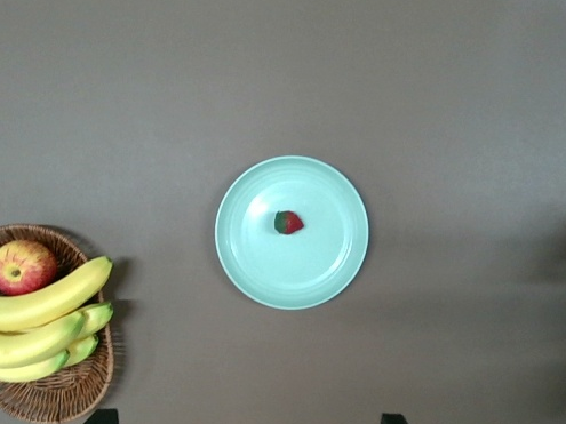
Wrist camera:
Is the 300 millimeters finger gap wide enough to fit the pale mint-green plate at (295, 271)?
yep

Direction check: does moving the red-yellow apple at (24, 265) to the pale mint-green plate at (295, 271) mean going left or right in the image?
right

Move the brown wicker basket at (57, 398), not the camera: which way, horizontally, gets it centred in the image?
right

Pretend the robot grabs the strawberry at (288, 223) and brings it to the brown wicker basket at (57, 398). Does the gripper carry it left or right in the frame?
left

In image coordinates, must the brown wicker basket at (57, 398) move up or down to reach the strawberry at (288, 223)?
up

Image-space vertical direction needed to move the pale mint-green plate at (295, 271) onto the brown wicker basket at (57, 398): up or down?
down

